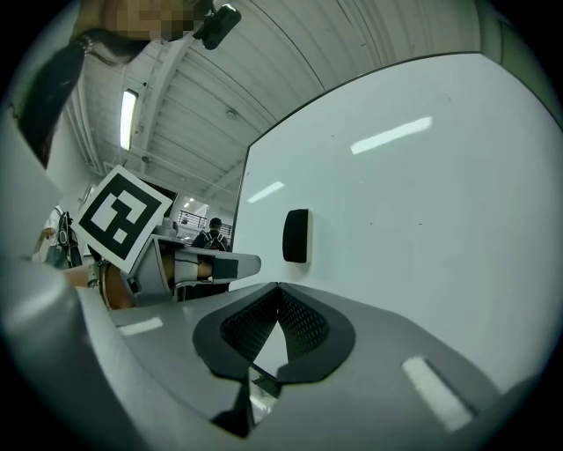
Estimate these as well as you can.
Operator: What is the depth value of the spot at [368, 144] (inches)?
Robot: 8.7 in.
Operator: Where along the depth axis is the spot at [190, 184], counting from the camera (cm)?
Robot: 272.6 cm.
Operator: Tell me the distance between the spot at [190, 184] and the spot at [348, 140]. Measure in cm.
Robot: 347.3 cm.
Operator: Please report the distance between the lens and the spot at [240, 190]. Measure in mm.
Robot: 521 mm.
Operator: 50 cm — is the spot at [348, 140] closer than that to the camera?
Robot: Yep.
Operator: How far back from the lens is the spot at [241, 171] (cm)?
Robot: 229.2 cm.
